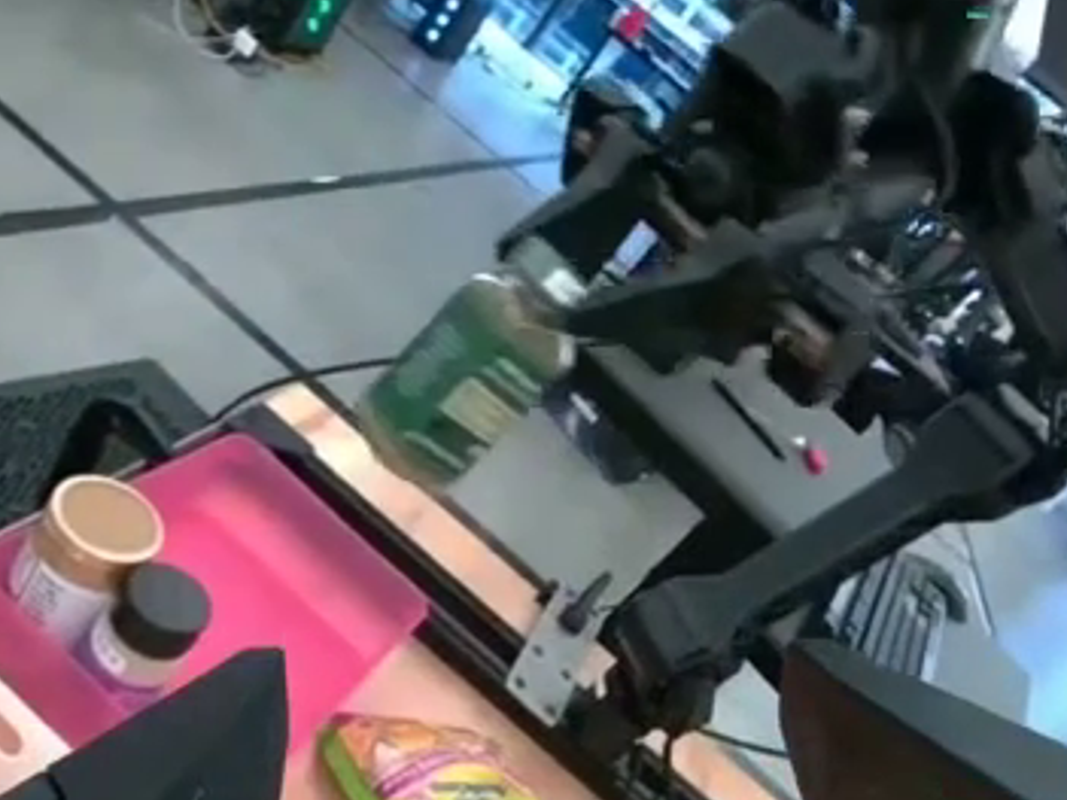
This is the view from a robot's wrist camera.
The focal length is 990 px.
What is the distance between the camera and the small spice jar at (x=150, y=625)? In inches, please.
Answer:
18.2 in
